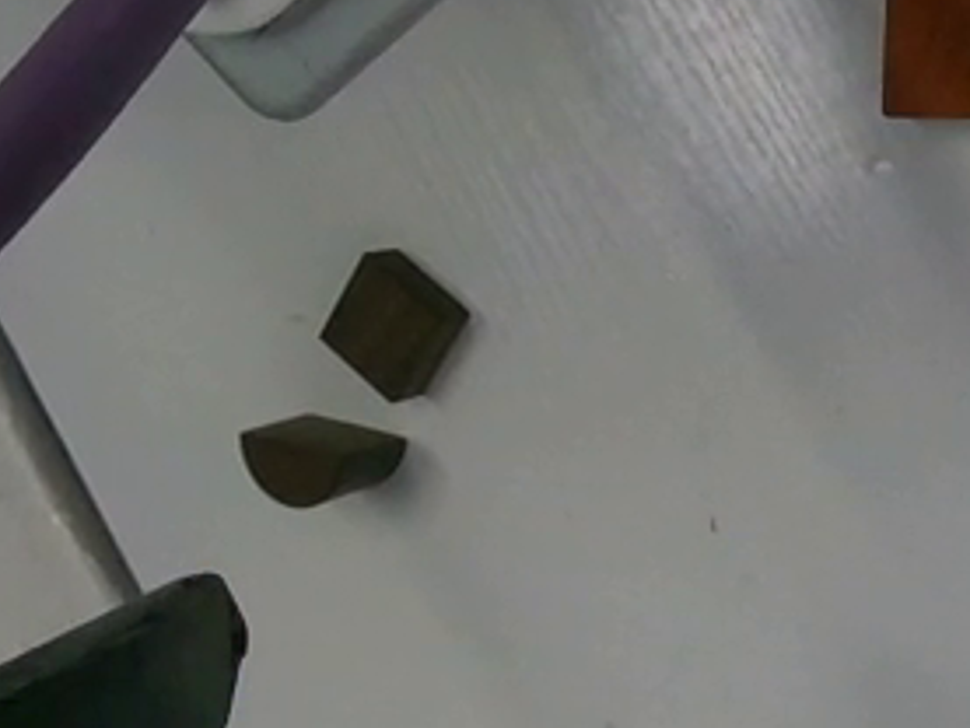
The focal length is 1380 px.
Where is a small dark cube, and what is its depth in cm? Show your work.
Position in the image: (390, 320)
Endpoints: (343, 292), (448, 362)
Span in the image = sqrt((448 - 343)**2 + (362 - 292)**2) = 126 px
Actual span ~ 3.4 cm
Distance = focal length * actual span / span in the image = 1380 * 3.4 / 126 = 37.2 cm
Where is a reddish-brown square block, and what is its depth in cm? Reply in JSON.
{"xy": [961, 43], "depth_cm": 29.1}
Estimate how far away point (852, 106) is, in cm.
31.6
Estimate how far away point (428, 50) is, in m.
0.36
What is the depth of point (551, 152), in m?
0.35
